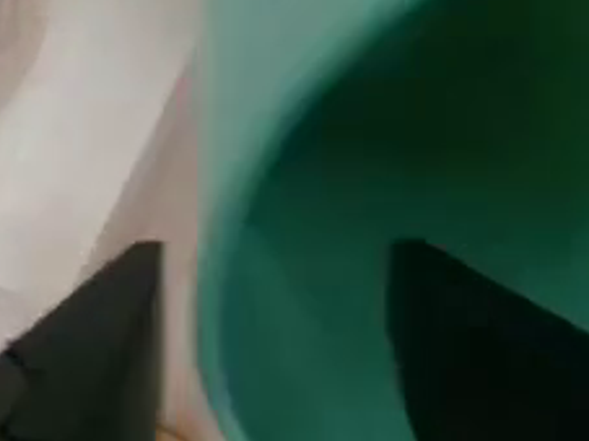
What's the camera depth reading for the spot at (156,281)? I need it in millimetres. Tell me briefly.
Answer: It's roughly 95 mm from the lens.
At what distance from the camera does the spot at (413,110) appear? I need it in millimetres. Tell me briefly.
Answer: I'd estimate 188 mm.
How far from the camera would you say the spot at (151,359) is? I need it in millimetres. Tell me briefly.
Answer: Roughly 89 mm.
